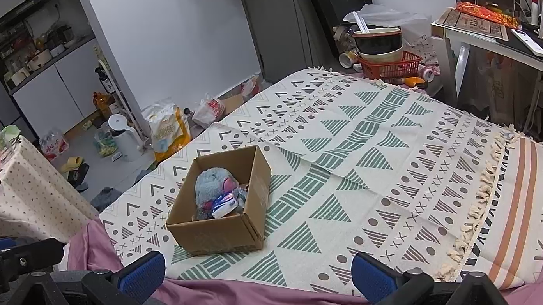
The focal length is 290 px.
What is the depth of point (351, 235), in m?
0.47
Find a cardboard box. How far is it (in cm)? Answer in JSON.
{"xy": [239, 231], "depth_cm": 46.5}
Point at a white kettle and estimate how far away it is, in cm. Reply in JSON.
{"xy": [130, 145], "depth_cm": 162.9}
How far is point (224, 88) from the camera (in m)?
1.84
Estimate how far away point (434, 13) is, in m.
0.84
